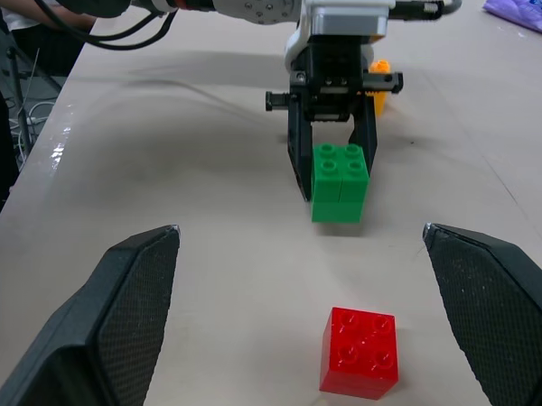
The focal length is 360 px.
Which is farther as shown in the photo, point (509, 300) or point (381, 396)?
point (381, 396)

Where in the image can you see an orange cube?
(380, 102)

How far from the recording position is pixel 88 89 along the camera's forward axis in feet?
1.135

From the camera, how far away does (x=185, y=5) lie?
28.5 centimetres

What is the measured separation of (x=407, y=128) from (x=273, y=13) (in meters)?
0.152

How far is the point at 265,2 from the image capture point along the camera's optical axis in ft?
0.891

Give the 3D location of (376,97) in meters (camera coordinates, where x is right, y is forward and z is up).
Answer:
(0.095, 0.320, 0.095)

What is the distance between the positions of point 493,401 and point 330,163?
0.159 meters

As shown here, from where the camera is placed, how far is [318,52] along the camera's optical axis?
0.241 meters

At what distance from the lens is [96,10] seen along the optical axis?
282 mm

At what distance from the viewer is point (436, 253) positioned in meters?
0.096

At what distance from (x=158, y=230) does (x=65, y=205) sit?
198mm

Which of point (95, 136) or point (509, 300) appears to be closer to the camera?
point (509, 300)

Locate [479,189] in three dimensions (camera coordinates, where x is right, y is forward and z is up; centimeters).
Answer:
(16.0, 27.3, 1.0)

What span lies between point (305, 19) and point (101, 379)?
217mm

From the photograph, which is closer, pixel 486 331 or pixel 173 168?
pixel 486 331

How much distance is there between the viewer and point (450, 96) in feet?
1.173

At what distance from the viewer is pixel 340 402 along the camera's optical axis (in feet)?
0.569
